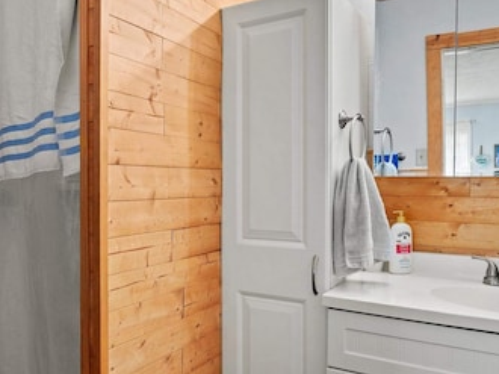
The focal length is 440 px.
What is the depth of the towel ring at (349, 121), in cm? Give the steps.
Edges: (338, 114), (353, 156)
Physical span ≈ 15.2 cm
Apparent span = sqrt((353 - 338)^2 + (156 - 114)^2) = 45 px
Distance = focal length * physical span / apparent span = 440 * 15.2 / 45 = 148.6 cm
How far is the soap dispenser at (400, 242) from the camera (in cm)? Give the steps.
Edges: (402, 211), (399, 274)
Physical span ≈ 23.4 cm
Apparent span = sqrt((402 - 399)^2 + (274 - 211)^2) = 63 px
Distance = focal length * physical span / apparent span = 440 * 23.4 / 63 = 163.4 cm
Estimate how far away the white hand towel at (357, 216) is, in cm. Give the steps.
Edges: (360, 158), (360, 271)
Physical span ≈ 35.8 cm
Apparent span = 271 - 158 = 113 px
Distance = focal length * physical span / apparent span = 440 * 35.8 / 113 = 139.4 cm
